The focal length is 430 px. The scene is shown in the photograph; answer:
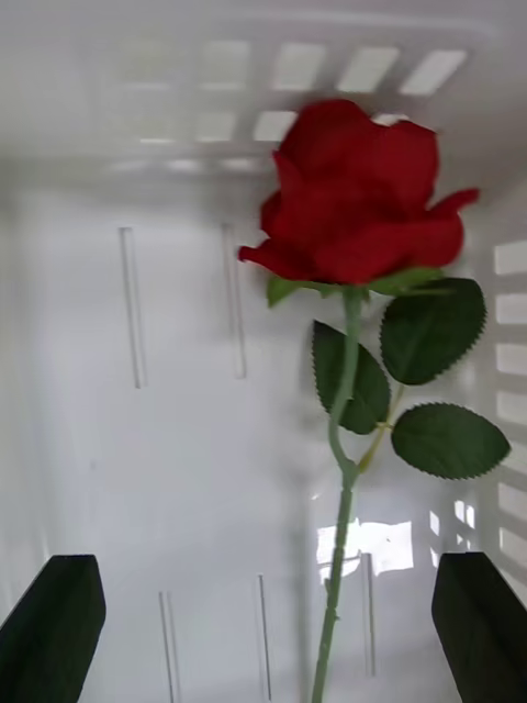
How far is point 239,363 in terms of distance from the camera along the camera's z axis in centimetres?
20.9

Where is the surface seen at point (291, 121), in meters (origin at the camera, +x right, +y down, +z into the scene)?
(0.013, -0.092, 0.171)

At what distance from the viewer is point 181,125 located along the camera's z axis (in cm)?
16.9

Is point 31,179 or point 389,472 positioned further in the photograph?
point 389,472

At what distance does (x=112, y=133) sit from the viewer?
172 mm

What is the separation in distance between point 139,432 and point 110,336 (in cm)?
4.7

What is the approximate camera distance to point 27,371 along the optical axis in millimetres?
192

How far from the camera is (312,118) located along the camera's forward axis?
6.26 inches

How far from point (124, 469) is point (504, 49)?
0.720ft

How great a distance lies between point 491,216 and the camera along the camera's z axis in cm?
22.3

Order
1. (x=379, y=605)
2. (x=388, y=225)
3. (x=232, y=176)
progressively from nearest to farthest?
(x=388, y=225)
(x=232, y=176)
(x=379, y=605)

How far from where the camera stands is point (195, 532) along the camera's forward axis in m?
0.21

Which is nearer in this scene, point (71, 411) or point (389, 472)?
point (71, 411)

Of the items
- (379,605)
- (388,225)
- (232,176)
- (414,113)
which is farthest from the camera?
(379,605)

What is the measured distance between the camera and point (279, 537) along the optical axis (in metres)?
0.22

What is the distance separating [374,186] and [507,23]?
57 millimetres

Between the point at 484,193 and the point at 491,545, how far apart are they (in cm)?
19.1

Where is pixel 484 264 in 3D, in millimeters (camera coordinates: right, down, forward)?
(120, -47, 227)

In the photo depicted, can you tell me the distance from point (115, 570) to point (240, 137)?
206mm

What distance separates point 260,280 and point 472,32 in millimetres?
119

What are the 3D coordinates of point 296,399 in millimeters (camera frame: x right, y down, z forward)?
(19, 23, 215)

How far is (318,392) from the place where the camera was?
0.681ft

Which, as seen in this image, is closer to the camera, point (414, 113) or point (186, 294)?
point (414, 113)
